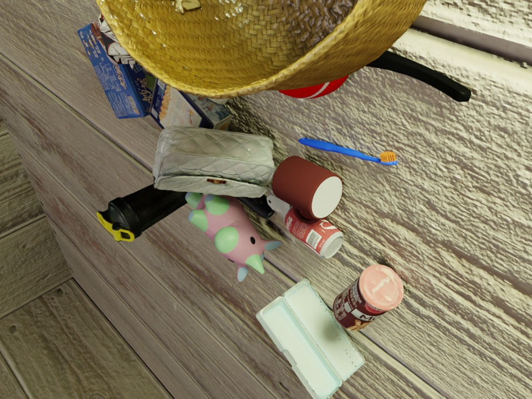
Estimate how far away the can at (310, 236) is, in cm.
83.8
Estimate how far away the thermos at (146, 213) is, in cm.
111.3
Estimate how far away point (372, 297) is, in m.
0.765
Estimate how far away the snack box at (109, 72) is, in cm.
107.7
